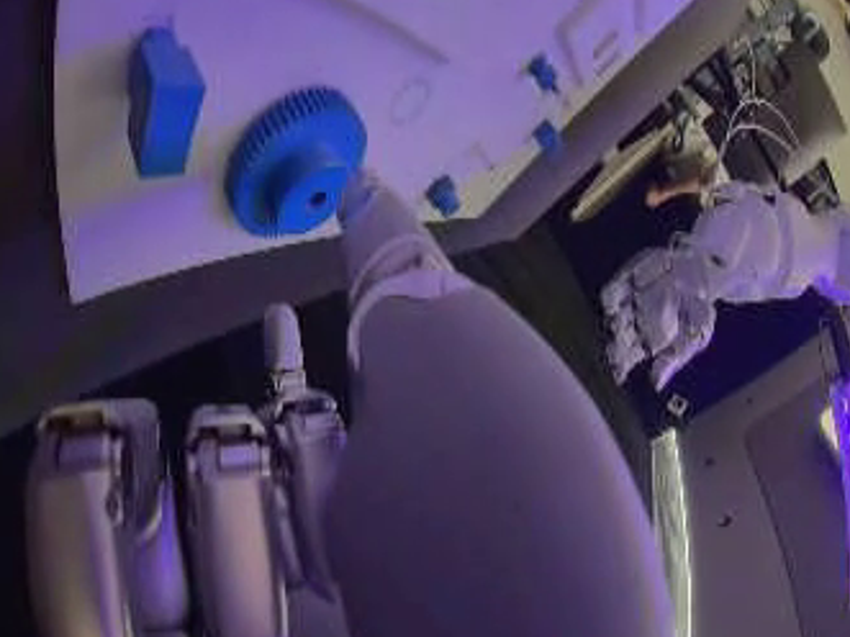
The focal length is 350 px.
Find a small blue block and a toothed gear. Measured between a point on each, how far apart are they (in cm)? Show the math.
Small blue block: pixel (163, 78), depth ≈ 5.4 cm
Toothed gear: pixel (296, 160), depth ≈ 11.6 cm
Difference across the image ≈ 2.0 cm
Depth difference = 11.6 − 5.4 = 6.2 cm
Total distance = √(difference across the image² + depth difference²) = √(2.0² + 6.2²) = 6.5 cm
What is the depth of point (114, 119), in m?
0.070
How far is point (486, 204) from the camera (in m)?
0.375
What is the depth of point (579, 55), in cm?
17.4
